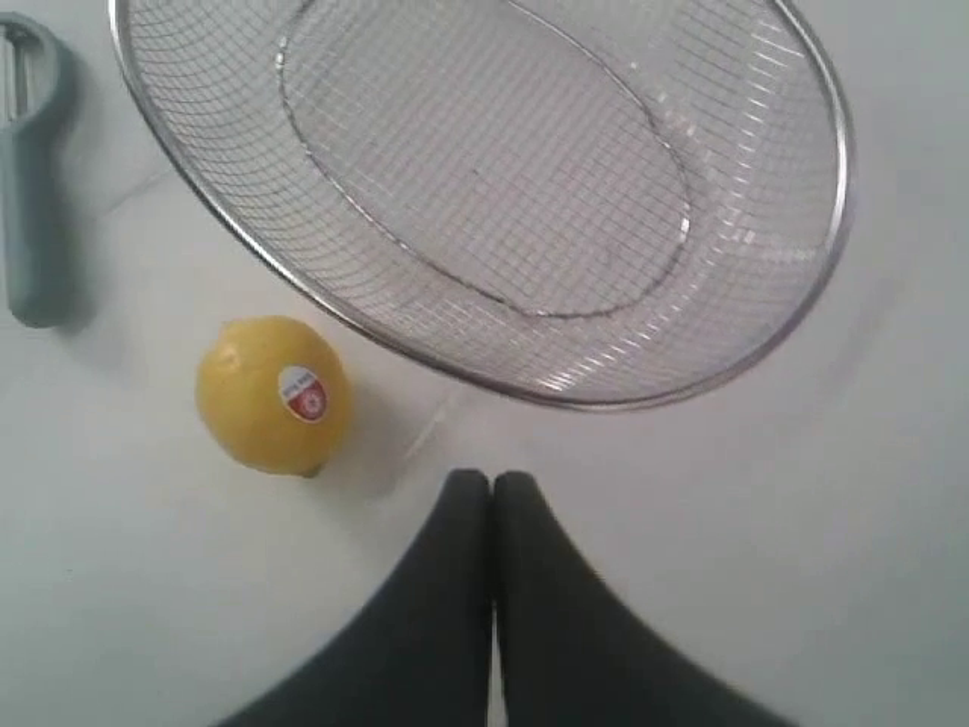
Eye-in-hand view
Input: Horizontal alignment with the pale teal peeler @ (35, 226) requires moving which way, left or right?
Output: Left.
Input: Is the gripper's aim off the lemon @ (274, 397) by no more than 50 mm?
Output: No.
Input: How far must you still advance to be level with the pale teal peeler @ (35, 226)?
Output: Approximately 238 mm.
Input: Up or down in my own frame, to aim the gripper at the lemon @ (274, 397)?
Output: Down.
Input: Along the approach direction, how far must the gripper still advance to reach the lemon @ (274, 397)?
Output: Approximately 145 mm.
